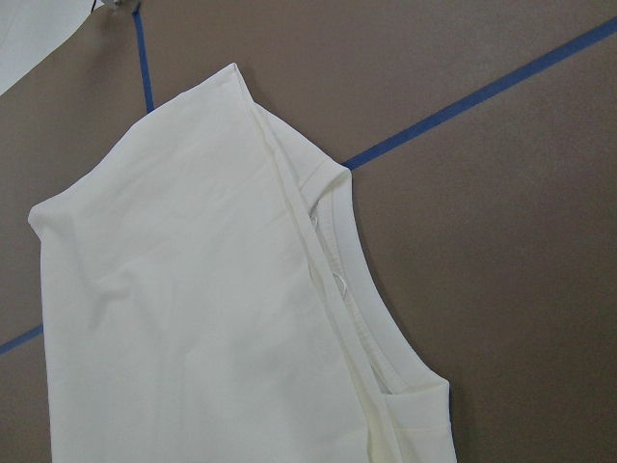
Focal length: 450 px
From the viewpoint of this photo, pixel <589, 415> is 233 mm away.
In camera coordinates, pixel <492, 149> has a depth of 299 mm.
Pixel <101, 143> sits 510 mm from the camera.
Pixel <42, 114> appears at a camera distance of 593 mm.
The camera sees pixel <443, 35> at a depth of 342 mm.
